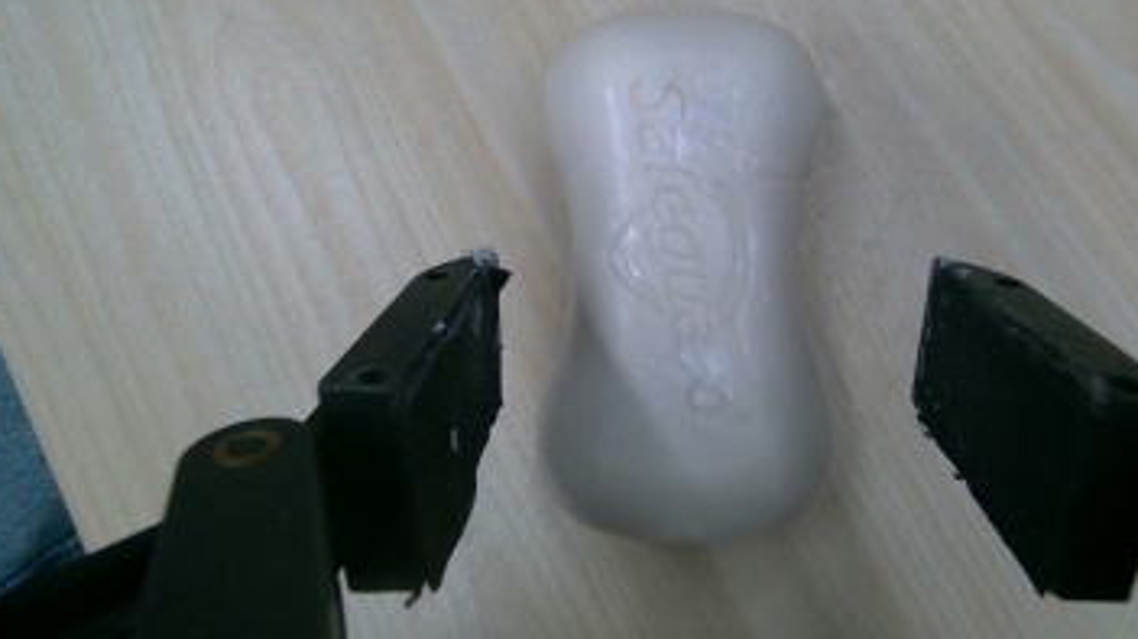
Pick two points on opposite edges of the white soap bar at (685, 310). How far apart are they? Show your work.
Actual size ≈ 9.0 cm
Opposite edges: (685, 14), (685, 540)
Size in pixels = 540 - 14 = 526 px
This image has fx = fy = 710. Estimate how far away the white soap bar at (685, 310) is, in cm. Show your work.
Distance from the camera = focal length × actual size / size in pixels = 710 × 9.0 / 526 = 12.1 cm
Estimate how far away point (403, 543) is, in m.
0.070
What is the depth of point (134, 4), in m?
0.151
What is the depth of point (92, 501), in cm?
14.0
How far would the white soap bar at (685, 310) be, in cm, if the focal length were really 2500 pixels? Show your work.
Distance from the camera = focal length × actual size / size in pixels = 2500 × 9.0 / 526 = 42.8 cm
